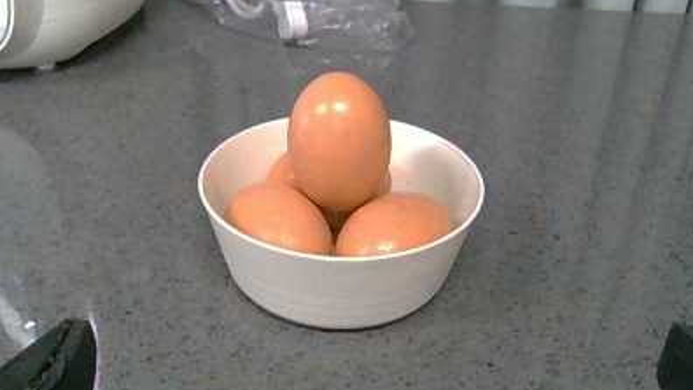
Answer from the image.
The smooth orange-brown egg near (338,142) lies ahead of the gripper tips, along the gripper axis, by 17.0 cm.
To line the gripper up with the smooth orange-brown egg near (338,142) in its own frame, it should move 0.3 cm right and 5.2 cm down.
